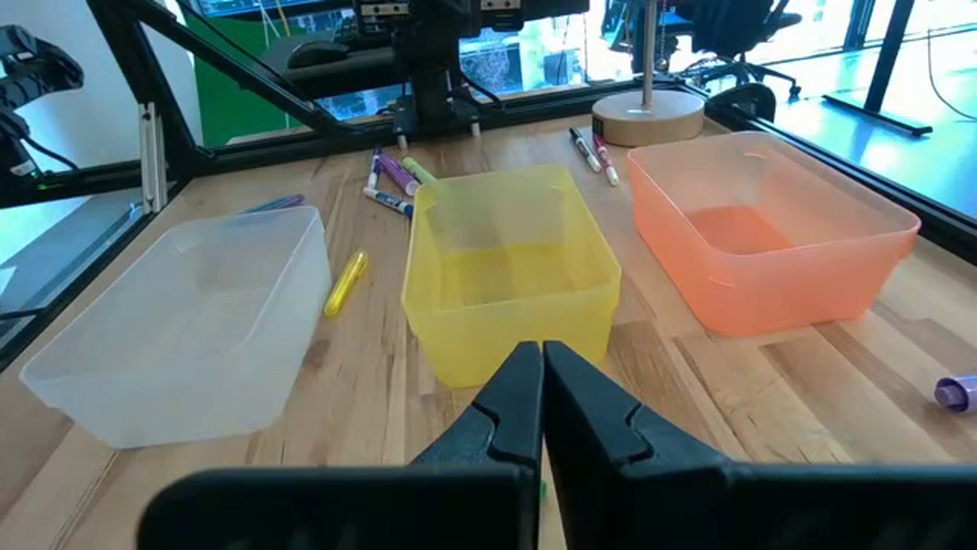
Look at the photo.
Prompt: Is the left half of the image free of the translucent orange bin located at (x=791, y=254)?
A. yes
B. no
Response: A.

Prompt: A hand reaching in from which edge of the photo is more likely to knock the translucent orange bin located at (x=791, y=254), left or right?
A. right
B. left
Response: A.

